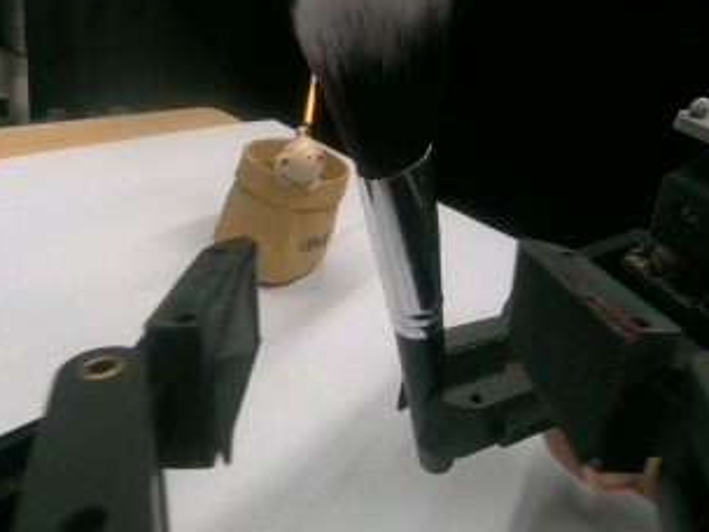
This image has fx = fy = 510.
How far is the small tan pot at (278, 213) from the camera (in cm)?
34.2
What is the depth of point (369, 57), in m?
0.071
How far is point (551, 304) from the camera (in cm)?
8.6
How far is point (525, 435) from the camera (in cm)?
14.2
